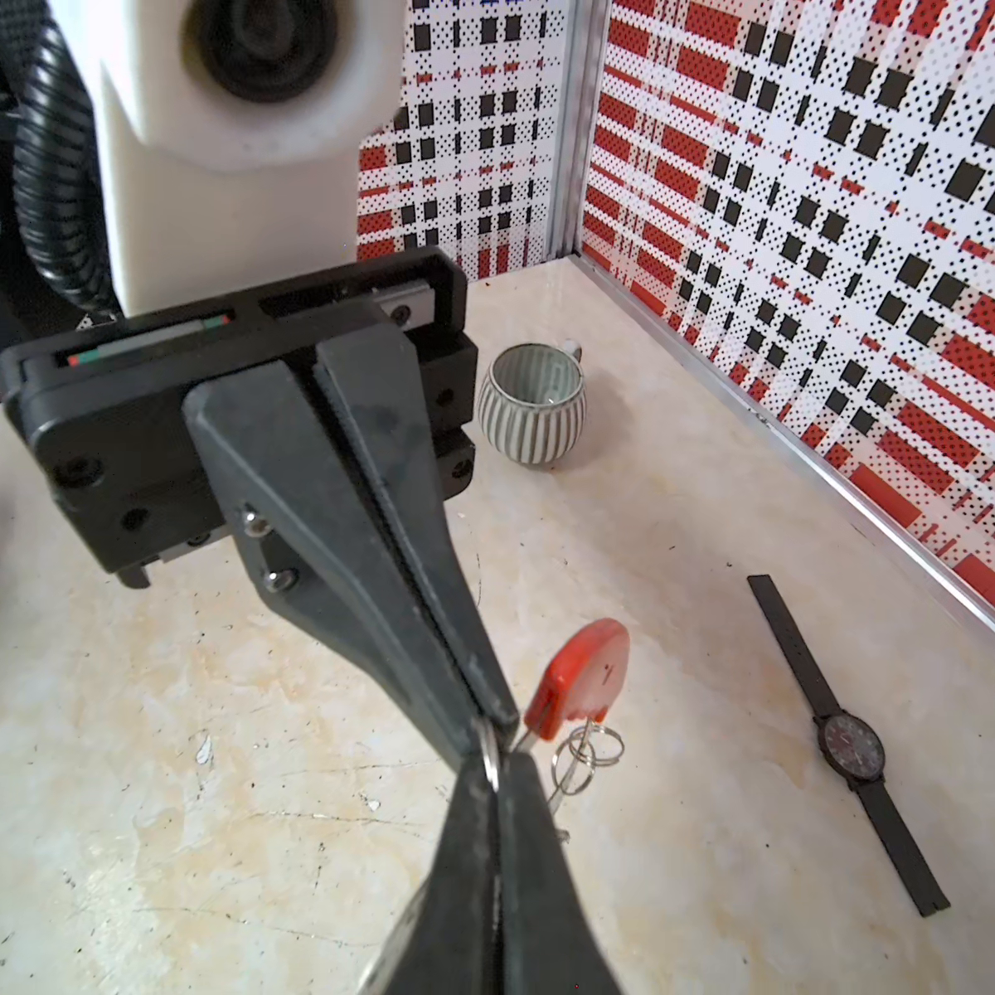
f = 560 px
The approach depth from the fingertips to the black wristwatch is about 20 centimeters.
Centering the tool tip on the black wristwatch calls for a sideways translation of 24 centimeters to the right.
